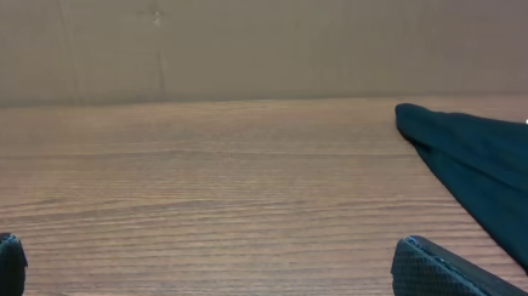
Say how far the tool tip is from the black fabric located at [517, 169]. (Unit: cm) Digits only.
44.9
